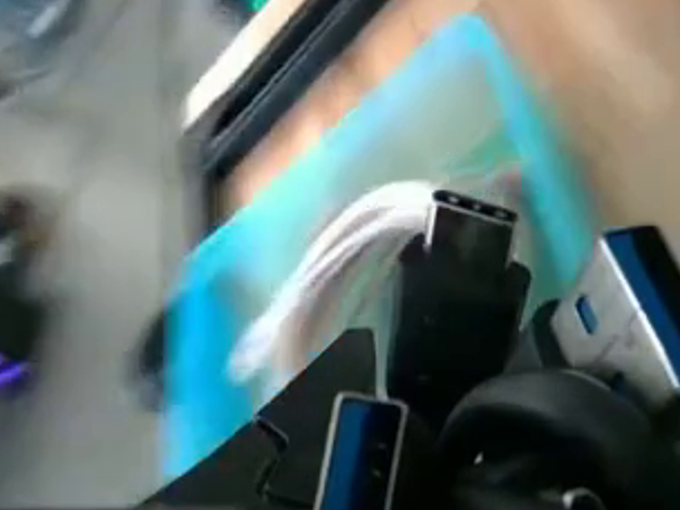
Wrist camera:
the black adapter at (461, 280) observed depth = 0.10 m
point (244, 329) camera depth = 0.48 m
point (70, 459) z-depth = 2.70 m
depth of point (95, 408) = 2.72 m
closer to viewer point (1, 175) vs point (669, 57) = Point (669, 57)
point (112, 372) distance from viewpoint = 2.73 m
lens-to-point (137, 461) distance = 2.33 m
